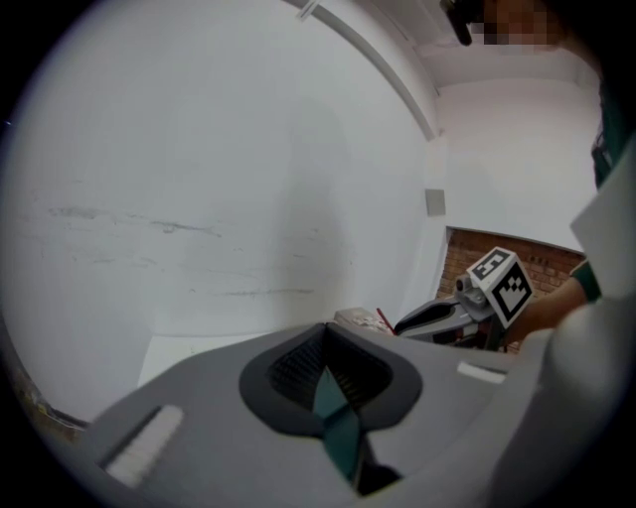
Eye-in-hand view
front-most of the spot at pixel (x=332, y=279), the spot at pixel (x=189, y=202) ... spot at pixel (x=189, y=202)
the spot at pixel (x=274, y=139) camera range (cm) ... 33.6
the spot at pixel (x=279, y=224) camera depth (cm) ... 39.8
the spot at pixel (x=344, y=305) z distance from camera (cm) ... 62.5
